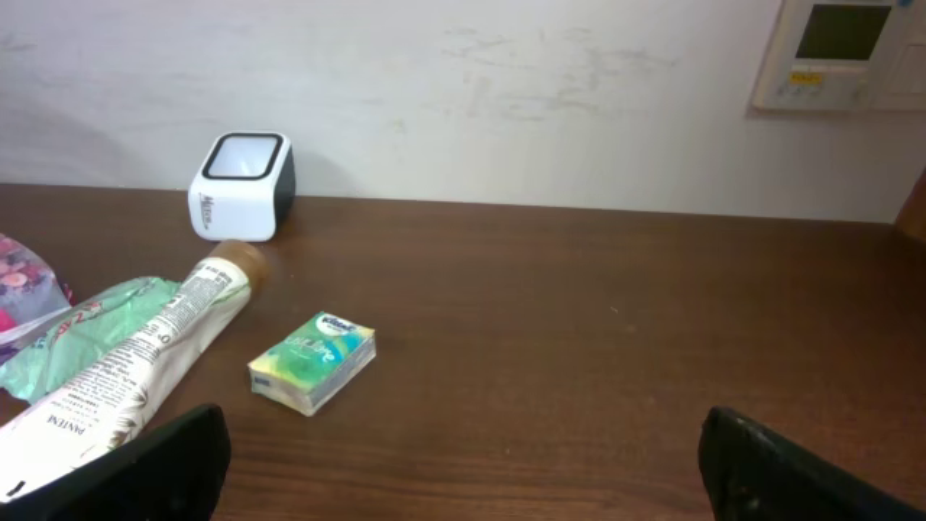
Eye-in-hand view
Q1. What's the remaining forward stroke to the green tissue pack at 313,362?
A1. 184mm

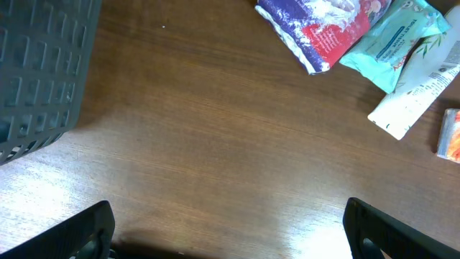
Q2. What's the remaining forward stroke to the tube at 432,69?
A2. 250mm

